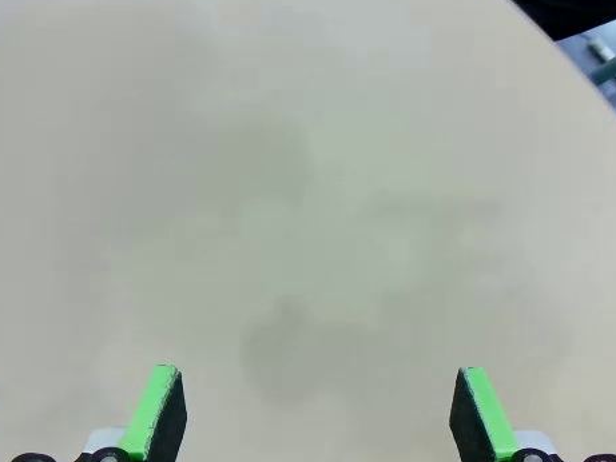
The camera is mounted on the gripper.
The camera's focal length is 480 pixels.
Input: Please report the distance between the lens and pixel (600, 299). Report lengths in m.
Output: ~0.308 m
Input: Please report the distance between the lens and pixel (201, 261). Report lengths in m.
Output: ~0.260 m
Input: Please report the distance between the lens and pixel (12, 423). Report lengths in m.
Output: ~0.226 m
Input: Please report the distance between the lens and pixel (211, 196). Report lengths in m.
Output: ~0.266 m
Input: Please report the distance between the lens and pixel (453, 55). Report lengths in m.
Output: ~0.310 m
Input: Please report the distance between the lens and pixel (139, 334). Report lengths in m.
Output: ~0.248 m
